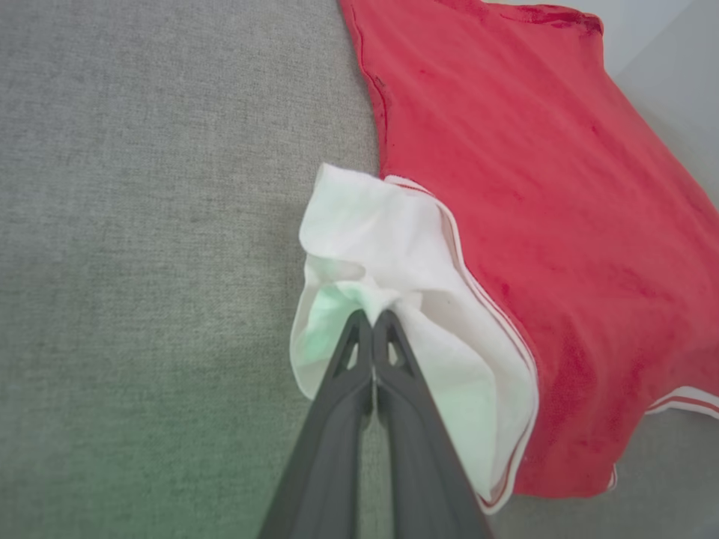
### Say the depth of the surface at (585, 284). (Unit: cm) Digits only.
20.1

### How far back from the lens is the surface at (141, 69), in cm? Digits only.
16.3

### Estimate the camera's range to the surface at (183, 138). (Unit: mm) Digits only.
154

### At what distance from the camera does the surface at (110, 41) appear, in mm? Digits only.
165

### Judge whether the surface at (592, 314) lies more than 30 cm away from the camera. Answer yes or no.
No

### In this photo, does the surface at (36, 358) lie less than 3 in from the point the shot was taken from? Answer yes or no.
No

